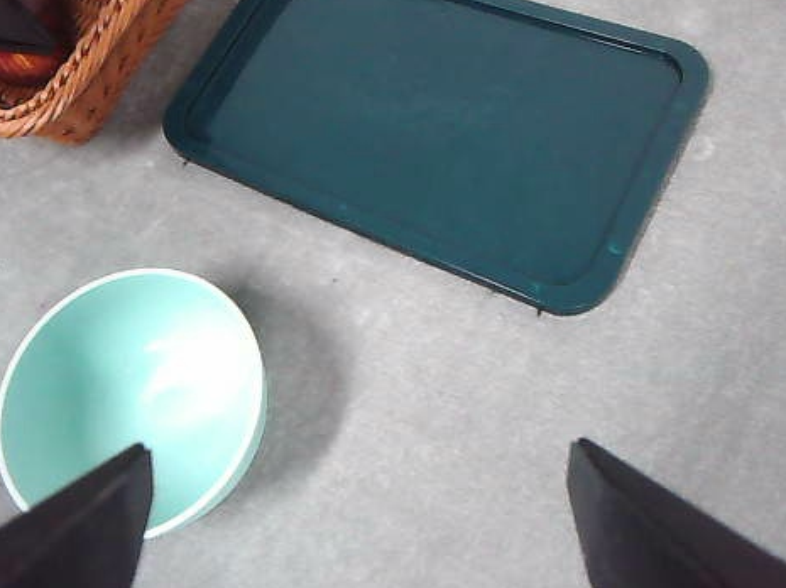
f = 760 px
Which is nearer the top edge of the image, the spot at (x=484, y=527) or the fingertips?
the fingertips
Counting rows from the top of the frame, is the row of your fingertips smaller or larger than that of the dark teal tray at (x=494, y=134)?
larger
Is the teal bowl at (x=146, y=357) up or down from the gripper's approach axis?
down
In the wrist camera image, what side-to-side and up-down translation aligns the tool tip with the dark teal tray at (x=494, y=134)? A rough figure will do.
right 0.07 m, up 0.00 m
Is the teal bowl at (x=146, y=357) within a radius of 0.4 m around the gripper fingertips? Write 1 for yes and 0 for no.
1
